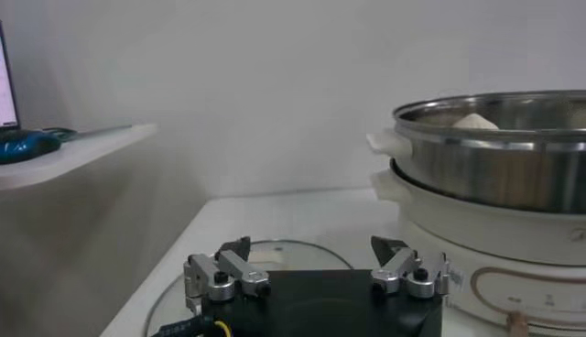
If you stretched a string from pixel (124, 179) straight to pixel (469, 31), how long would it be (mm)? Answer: Roughly 878 mm
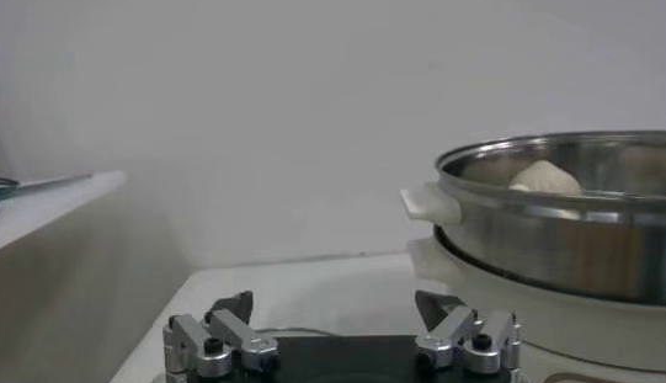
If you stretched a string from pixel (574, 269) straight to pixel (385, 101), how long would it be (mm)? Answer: Roughly 458 mm
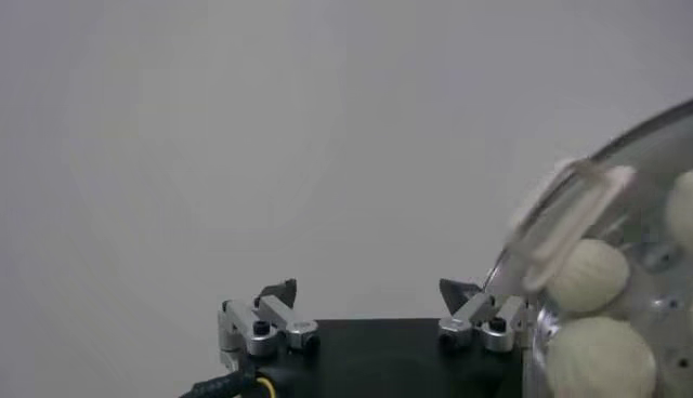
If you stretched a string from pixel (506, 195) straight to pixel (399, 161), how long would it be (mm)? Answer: Roughly 189 mm
